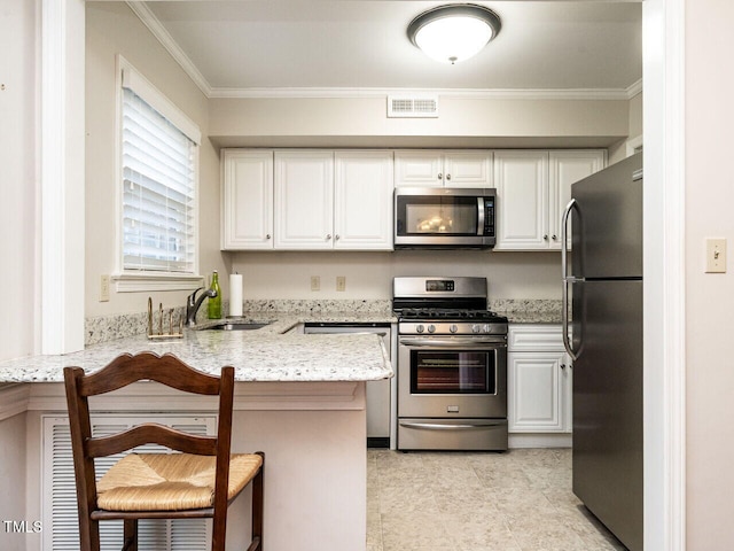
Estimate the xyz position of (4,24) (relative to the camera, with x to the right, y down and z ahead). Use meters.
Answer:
(-1.12, -0.78, 1.39)

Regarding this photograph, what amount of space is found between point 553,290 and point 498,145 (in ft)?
4.27

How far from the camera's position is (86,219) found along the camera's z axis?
1.77 m

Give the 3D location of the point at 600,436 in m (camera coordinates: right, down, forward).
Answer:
(1.08, 0.75, 2.07)

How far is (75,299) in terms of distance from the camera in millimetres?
1567

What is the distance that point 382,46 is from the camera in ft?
8.37

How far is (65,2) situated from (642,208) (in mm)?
2173

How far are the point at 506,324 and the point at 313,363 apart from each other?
2182 millimetres

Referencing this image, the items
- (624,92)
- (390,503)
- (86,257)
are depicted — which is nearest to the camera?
(86,257)

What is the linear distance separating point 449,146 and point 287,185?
127 centimetres

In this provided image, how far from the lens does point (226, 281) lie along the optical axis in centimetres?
361

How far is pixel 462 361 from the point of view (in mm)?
3111

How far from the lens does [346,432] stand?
1430 mm

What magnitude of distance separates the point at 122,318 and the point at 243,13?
1.60m

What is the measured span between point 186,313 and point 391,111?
1.91 m

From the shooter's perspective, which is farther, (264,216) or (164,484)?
(264,216)

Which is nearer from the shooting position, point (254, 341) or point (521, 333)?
point (254, 341)

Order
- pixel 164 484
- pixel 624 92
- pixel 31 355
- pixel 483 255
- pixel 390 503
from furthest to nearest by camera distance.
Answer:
1. pixel 483 255
2. pixel 624 92
3. pixel 390 503
4. pixel 31 355
5. pixel 164 484

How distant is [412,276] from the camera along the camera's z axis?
3746 mm

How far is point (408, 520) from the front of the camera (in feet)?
7.14

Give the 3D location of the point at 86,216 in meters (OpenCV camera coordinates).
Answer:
(-1.11, -0.23, 1.77)

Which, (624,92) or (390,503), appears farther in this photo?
(624,92)

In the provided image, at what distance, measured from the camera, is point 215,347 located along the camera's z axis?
1.66 meters
